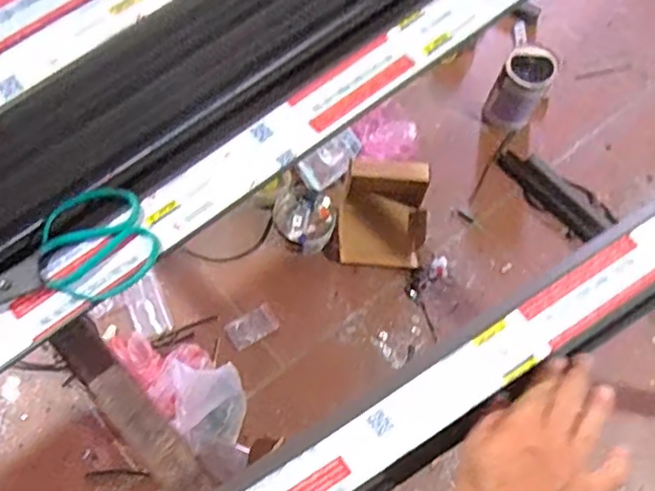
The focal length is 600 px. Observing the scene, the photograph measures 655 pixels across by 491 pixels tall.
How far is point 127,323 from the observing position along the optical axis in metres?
1.349

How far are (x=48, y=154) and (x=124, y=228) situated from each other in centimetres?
8.2

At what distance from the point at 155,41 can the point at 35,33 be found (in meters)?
0.092

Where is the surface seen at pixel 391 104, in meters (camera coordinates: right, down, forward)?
(0.154, -0.354, 1.696)

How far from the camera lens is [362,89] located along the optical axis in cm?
59.5

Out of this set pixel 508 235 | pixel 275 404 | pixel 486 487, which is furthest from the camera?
pixel 508 235

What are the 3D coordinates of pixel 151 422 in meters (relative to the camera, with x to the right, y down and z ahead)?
(-0.146, 0.147, 0.471)

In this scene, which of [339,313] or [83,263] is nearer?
[83,263]

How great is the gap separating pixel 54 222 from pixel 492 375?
1.250 feet

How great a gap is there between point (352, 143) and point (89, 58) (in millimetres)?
1142

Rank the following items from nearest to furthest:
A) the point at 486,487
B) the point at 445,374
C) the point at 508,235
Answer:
the point at 486,487, the point at 445,374, the point at 508,235

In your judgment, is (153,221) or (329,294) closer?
(153,221)

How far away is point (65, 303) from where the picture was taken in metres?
0.467

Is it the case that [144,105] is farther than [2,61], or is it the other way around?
[144,105]

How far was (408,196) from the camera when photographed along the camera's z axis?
152.3 cm

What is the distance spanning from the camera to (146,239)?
49.7cm

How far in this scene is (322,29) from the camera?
25.09 inches

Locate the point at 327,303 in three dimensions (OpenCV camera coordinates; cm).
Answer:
(-0.8, 14.3, 141.7)

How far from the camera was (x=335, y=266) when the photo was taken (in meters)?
1.457

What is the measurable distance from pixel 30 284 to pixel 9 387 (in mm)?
927

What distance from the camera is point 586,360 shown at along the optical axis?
51.8 cm

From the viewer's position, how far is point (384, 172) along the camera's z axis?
1.530 m

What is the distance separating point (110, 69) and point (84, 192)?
10.3 centimetres
